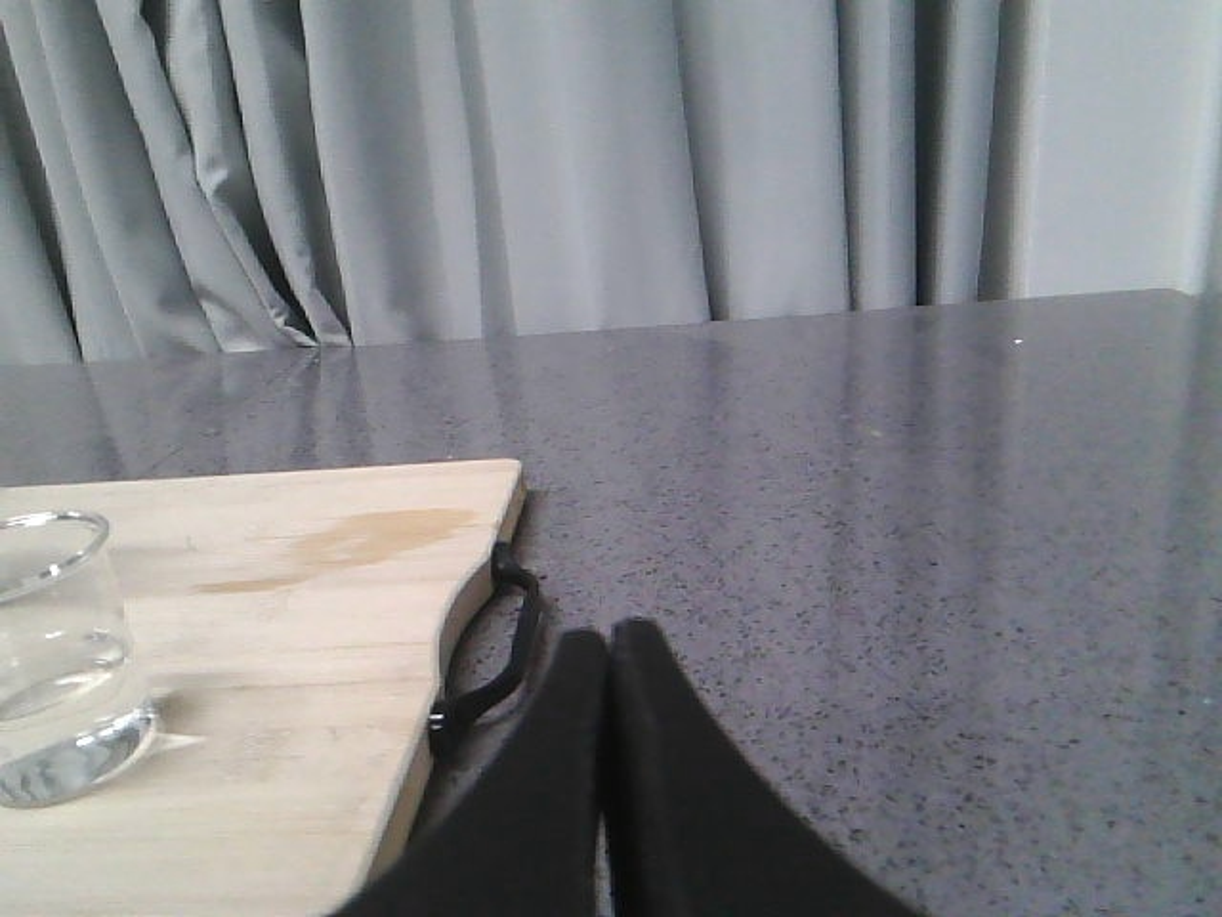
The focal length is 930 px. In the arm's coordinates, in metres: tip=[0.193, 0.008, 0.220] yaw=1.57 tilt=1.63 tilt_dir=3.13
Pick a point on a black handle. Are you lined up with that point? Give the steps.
Black handle: at (451, 717)
Spot straight below the gripper: below the picture
Offset right in the picture ~ -0.059 m
Offset up in the picture ~ 0.129 m
Picture right, in the arm's axes = (cos(yaw), sin(yaw)) = (cos(1.57), sin(1.57)) = (0.001, 1.000)
Picture up, in the arm's axes = (-sin(yaw), cos(yaw)) = (-1.000, 0.001)
Move = offset right * picture right + offset up * picture up = -0.059 * (0.001, 1.000) + 0.129 * (-1.000, 0.001) = (-0.129, -0.059) m
Target = tip + move = (0.193, 0.008) + (-0.129, -0.059) = (0.064, -0.051) m
Length of the move = sqrt((-0.129)**2 + (-0.059)**2) = 0.142 m
Lined up (within 0.02 m)? 0.142 >= 0.02, so no
